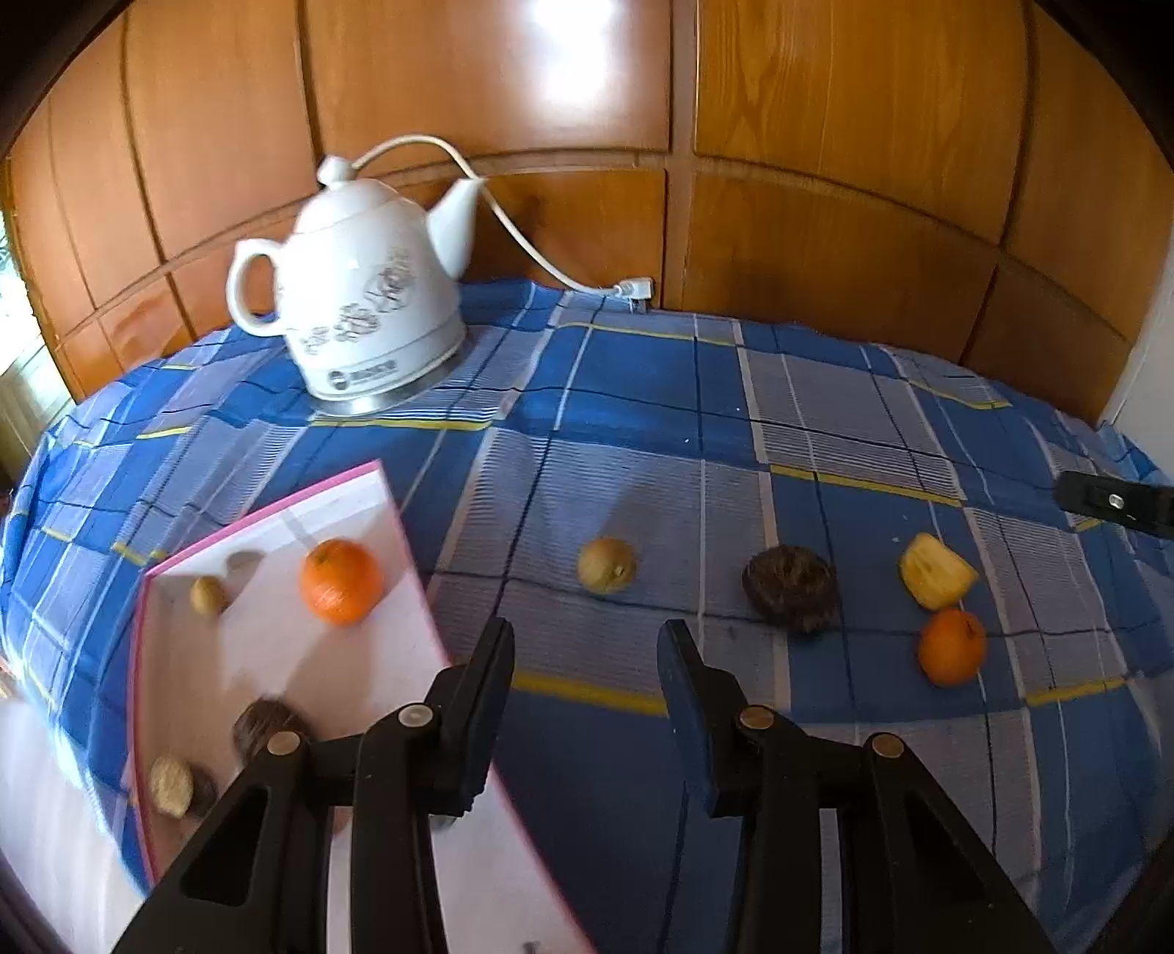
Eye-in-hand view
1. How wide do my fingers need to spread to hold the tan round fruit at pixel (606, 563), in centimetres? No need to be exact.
3 centimetres
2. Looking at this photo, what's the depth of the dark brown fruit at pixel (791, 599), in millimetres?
184 millimetres
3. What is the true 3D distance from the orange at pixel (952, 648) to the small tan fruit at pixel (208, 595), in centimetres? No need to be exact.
39 centimetres
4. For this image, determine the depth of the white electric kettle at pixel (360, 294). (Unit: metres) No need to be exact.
0.25 metres
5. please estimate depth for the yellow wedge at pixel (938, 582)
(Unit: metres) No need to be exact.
0.19 metres
